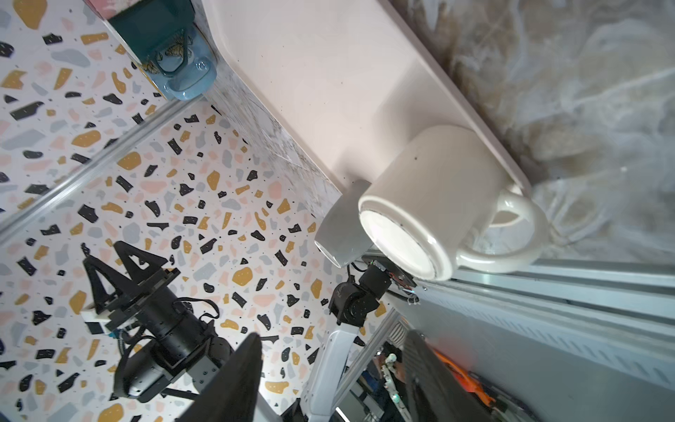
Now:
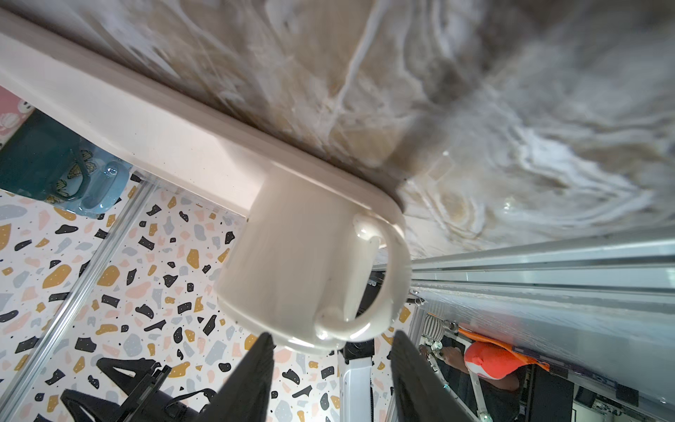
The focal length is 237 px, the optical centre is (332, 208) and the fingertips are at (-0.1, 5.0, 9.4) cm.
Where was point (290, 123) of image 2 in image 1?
[501, 101]
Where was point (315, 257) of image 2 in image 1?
[474, 205]
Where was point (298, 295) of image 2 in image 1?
[451, 223]
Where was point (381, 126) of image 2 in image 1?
[591, 133]
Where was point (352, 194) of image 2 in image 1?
[516, 174]
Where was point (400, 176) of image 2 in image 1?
[556, 174]
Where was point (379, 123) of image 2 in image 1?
[593, 130]
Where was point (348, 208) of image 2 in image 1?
[500, 182]
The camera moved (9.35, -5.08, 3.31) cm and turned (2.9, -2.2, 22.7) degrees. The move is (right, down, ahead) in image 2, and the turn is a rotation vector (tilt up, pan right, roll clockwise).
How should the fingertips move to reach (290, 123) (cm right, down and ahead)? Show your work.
Match in image 1: (501, 101)
Lens distortion: small
With the camera's turn undone = (501, 101) rotated by (-2.9, 2.2, -22.7) degrees = (457, 55)
Parallax in x = 457 − 290 = 167 px
Pixels from centre = 457 − 332 = 125 px
Depth = (focal length × move right − pixels from centre × move ahead) ÷ parallax = (237 × 9.35 − 125 × 3.31) ÷ 167 = (2215.95 − 413.75) ÷ 167 = 1802.2 ÷ 167 = 10.8 cm
Right of the camera ≈ -1.9 cm
Down from the camera ≈ -3.7 cm
From the fingertips = (right, down, depth) − fingertips = (-1.9, -3.7, 10.8) − (-0.1, 5.0, 9.4) = (-1.8, -8.7, 1.4) cm
Would closing now pinch that exact spot? no
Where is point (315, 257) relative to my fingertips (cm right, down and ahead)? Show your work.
Match in image 1: (474, 205)
Lens distortion: small
With the camera's turn undone = (474, 205) rotated by (-2.9, 2.2, -22.7) degrees = (475, 159)
Parallax in x = 475 − 315 = 160 px
Pixels from centre = 475 − 332 = 143 px
Depth = (focal length × move right − pixels from centre × move ahead) ÷ parallax = (237 × 9.35 − 143 × 3.31) ÷ 160 = (2215.95 − 473.33) ÷ 160 = 1742.62 ÷ 160 = 10.9 cm
Right of the camera ≈ -0.7 cm
Down from the camera ≈ 2.1 cm
From the fingertips = (right, down, depth) − fingertips = (-0.7, 2.1, 10.9) − (-0.1, 5.0, 9.4) = (-0.6, -2.9, 1.5) cm
Would closing now pinch that exact spot? no
